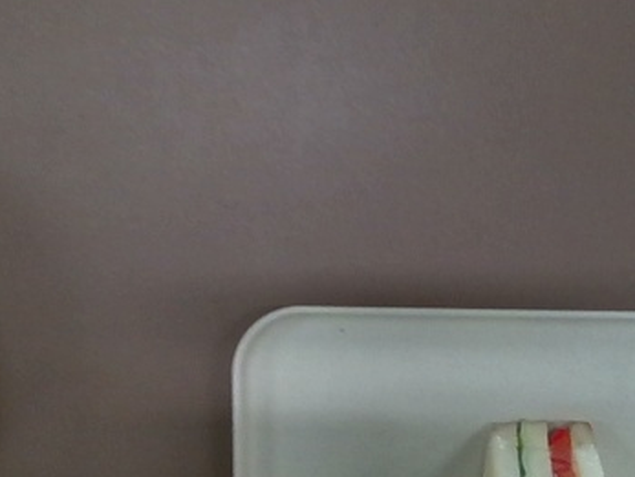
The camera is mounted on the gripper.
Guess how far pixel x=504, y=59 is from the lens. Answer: 341 mm
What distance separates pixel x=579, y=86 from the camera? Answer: 341 mm
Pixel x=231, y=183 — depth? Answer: 349 mm
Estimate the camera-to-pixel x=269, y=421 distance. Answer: 355 mm
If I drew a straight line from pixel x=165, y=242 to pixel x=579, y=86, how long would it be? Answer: 210 mm
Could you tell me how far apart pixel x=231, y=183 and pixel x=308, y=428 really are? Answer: 129 mm
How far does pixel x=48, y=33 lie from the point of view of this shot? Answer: 348 mm
